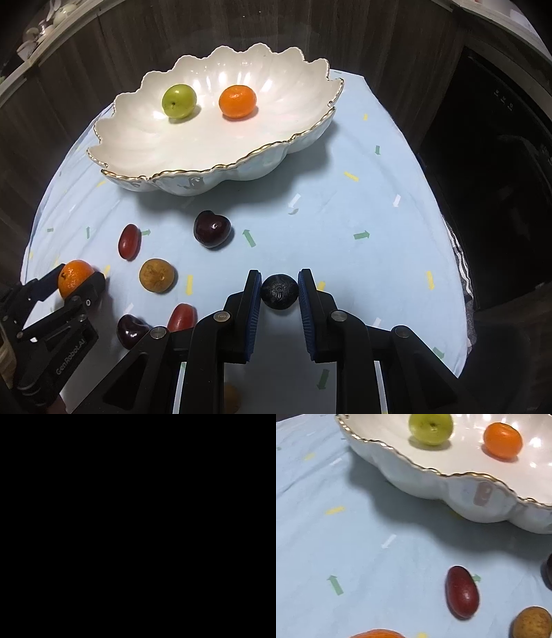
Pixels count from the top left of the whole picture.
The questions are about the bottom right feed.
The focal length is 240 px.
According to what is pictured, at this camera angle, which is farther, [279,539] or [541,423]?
[541,423]

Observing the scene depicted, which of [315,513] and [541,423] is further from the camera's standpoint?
[541,423]

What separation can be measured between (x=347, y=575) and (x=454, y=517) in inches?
3.81

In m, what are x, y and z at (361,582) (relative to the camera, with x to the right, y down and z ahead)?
(-0.034, 0.036, 0.150)

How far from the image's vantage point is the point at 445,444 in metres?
0.276

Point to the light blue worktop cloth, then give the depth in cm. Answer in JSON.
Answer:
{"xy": [298, 555], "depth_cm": 16.0}

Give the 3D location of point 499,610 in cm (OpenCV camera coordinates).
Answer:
(5.6, 5.0, 14.3)

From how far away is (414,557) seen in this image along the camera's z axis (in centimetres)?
16.7

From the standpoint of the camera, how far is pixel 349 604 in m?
0.138

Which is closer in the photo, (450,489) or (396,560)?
(450,489)

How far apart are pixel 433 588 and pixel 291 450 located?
0.795ft

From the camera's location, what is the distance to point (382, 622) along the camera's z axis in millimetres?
132

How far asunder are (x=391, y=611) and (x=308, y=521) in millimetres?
101

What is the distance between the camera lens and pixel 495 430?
248mm

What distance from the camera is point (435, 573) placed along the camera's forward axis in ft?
0.523

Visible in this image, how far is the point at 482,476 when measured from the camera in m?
0.120

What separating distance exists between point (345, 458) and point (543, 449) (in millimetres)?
245

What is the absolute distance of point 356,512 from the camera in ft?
0.635
